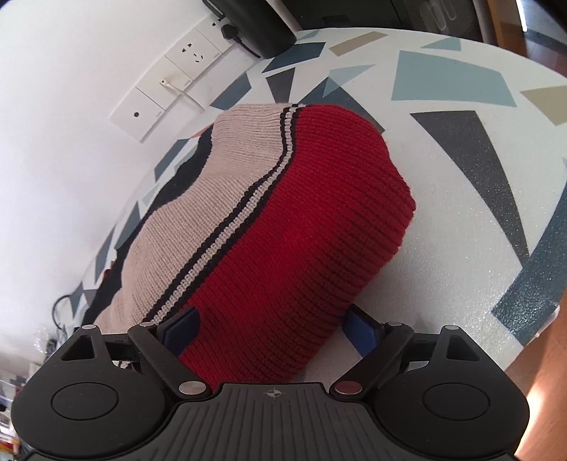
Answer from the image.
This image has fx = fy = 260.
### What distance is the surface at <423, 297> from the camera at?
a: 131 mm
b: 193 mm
a

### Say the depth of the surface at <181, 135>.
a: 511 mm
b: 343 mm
a

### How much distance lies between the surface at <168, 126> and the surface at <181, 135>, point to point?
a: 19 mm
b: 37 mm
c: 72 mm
b

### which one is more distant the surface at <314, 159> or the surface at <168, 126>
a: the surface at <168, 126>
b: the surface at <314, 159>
a

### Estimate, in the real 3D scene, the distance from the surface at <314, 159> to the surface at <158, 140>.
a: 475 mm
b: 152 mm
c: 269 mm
a

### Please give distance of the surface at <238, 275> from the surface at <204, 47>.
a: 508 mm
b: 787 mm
a

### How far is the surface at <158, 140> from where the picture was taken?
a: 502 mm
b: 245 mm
a

